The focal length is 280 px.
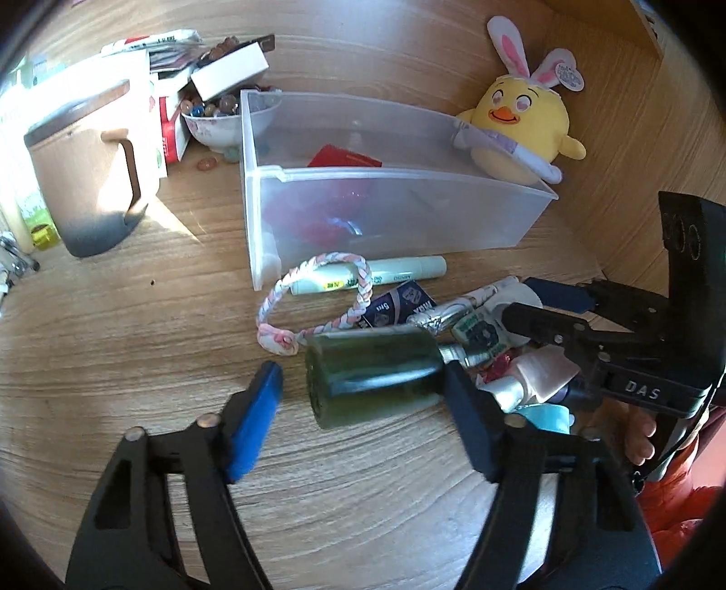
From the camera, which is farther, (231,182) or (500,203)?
(231,182)

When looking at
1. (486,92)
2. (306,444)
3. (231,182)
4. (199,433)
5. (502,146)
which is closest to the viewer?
(199,433)

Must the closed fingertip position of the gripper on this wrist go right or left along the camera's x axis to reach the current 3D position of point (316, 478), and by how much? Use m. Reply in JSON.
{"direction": "left", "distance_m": 0.021}

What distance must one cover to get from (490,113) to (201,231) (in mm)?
381

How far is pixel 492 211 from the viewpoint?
0.189 m

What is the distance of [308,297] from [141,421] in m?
0.120

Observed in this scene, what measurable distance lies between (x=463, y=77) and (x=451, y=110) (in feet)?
0.211

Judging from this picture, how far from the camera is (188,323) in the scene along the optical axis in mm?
133

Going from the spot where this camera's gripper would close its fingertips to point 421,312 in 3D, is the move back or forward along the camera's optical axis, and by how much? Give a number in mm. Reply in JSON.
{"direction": "forward", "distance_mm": 33}

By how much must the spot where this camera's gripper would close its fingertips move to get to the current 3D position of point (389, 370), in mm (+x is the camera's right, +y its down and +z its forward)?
(10, -7, -31)

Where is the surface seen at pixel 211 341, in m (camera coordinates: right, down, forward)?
(-0.081, 0.025, 0.131)

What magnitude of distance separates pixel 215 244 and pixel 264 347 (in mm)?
87

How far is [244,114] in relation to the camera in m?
0.138

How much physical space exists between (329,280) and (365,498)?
4.64 inches

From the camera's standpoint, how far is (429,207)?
0.160 m

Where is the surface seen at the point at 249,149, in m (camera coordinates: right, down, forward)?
(-0.053, -0.067, 0.109)

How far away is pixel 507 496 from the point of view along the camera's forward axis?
0.043m

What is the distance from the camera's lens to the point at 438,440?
0.128 meters

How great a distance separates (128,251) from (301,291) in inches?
5.45

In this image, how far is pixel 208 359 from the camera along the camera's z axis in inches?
4.93

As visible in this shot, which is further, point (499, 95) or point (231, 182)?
point (499, 95)

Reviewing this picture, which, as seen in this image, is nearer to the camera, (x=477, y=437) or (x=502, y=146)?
(x=477, y=437)

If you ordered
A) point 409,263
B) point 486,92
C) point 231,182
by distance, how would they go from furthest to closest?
point 486,92, point 231,182, point 409,263

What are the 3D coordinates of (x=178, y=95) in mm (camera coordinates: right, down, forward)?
(-174, -188, 167)

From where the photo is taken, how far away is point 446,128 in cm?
28.0

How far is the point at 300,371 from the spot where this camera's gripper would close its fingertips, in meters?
0.032

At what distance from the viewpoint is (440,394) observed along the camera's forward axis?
11.2cm
